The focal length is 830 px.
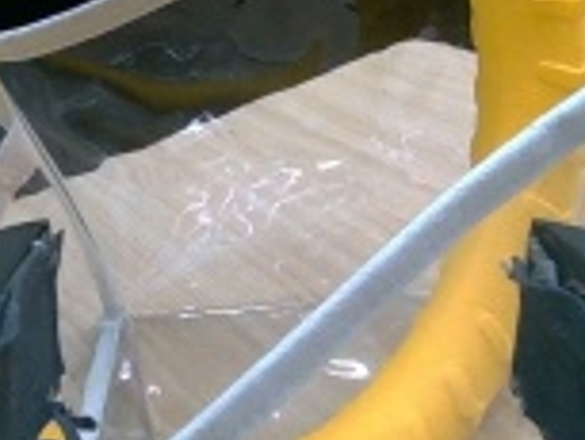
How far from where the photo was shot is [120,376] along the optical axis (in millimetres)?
383

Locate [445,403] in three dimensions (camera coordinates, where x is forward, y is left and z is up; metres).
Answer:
(0.262, -0.047, -0.057)

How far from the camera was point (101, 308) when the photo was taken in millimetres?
424

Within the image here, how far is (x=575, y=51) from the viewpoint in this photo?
10.97 inches

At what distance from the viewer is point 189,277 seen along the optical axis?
444 mm

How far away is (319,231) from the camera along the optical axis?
46.7 centimetres

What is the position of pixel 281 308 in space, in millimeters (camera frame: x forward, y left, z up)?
(414, 7, -44)

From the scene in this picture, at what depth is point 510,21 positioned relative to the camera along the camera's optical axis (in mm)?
275

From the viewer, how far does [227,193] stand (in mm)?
514

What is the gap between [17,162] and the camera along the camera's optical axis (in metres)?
0.29

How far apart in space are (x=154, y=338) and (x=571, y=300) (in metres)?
0.33

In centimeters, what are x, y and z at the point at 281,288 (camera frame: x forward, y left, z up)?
(42.6, 0.7, -3.5)

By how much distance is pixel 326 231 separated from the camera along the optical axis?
0.47m
